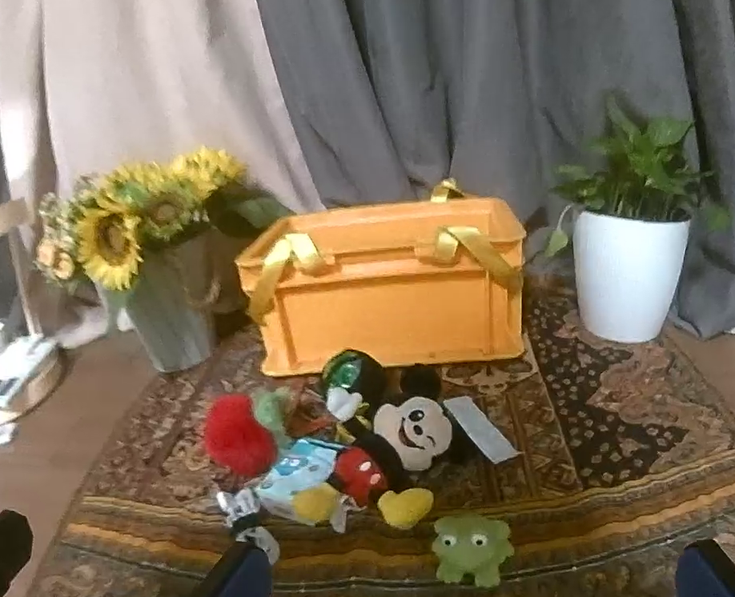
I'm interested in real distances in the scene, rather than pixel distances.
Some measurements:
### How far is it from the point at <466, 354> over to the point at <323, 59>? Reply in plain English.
The actual distance between the point at <466, 354> and the point at <323, 59> is close to 41.0 centimeters.

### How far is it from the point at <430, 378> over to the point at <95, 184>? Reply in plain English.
The actual distance between the point at <430, 378> and the point at <95, 184> is close to 46.1 centimeters.

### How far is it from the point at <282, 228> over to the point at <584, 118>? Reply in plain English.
The actual distance between the point at <282, 228> and the point at <584, 118> is close to 41.4 centimeters.

